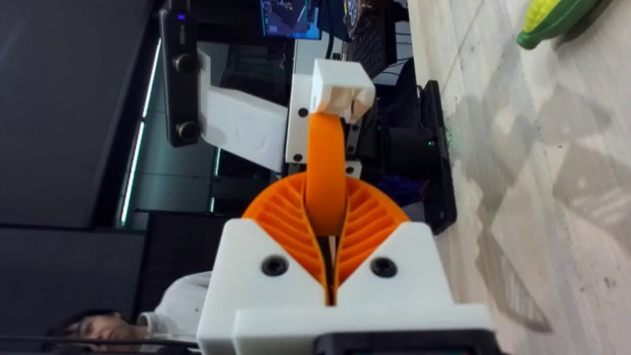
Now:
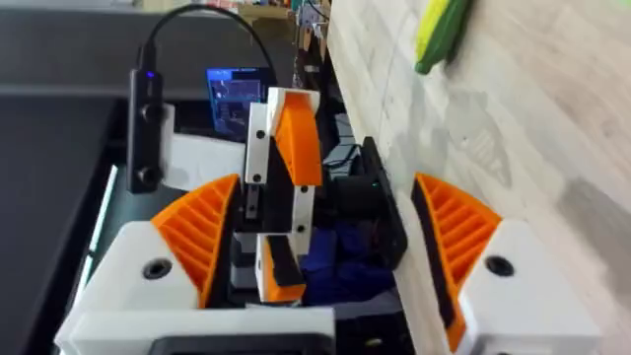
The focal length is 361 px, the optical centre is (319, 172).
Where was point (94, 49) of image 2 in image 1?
out of view
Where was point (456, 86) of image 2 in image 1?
[569, 76]
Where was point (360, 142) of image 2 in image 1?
[421, 84]
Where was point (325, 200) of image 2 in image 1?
[374, 160]
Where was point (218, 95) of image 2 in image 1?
out of view
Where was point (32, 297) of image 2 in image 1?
[91, 161]
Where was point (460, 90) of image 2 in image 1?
[574, 85]
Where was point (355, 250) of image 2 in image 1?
hidden
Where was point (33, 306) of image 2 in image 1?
[93, 169]
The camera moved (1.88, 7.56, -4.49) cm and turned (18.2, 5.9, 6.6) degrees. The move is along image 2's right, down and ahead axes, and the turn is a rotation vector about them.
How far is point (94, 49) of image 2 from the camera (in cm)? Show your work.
In image 1: out of view, so can't triangulate
Depth by eye ≈ 277.1 cm
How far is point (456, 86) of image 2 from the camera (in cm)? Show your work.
In image 1: (569, 76)
Lens distortion: small
Without the rotation = (569, 76) rotated by (-18.2, -5.9, -6.6) degrees = (504, 172)
Shift in y = 172 - 86 = 86 px
Pixels from centre = 172 - 172 = 0 px
Depth = (focal length · move down - pixels from centre · move ahead) / shift = (361 · 7.56 - 0 · (-4.49)) / 86 = (2729.16 - 0) / 86 = 2729.16 / 86 = 31.7 cm
